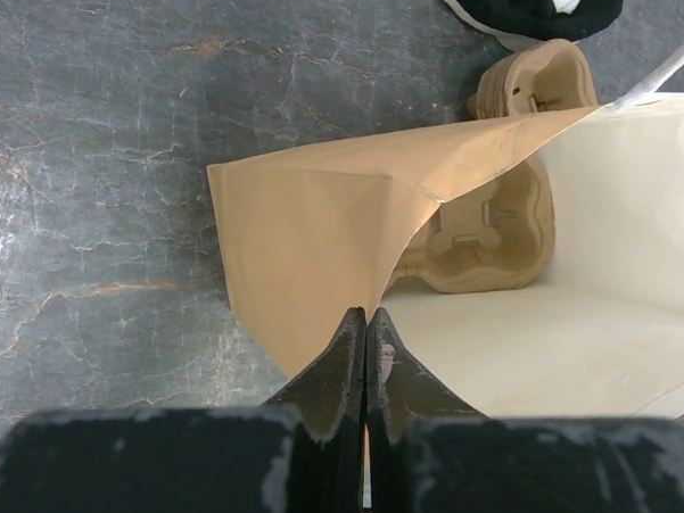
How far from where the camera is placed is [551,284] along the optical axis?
0.332 metres

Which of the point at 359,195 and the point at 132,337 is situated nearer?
the point at 359,195

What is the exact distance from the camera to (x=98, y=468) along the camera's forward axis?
3.2cm

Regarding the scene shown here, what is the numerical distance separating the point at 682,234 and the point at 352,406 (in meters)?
0.254

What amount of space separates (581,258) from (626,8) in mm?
384

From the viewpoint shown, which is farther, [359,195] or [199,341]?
[199,341]

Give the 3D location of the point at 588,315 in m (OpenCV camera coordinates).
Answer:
(0.145, 0.035, 0.279)

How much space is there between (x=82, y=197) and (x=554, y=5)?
39.6 cm

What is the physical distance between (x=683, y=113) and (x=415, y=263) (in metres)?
0.178

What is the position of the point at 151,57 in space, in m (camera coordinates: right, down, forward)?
(-0.125, -0.132, 0.332)

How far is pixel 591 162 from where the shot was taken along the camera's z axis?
0.286m

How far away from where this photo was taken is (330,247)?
0.170m

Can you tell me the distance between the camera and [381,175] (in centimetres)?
14.4

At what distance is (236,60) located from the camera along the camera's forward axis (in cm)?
35.4

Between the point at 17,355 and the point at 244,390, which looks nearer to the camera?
the point at 17,355

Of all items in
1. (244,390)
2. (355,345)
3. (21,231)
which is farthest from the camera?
(244,390)

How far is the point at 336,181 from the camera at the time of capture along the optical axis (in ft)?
0.533

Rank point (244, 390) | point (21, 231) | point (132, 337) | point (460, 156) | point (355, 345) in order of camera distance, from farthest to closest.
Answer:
point (244, 390) > point (132, 337) > point (21, 231) > point (460, 156) > point (355, 345)

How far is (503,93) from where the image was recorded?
0.376m

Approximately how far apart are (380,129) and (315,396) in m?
0.355

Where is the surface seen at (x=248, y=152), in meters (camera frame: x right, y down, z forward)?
(-0.068, -0.076, 0.367)

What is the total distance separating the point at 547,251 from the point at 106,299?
301 millimetres

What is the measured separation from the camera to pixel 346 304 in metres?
0.163
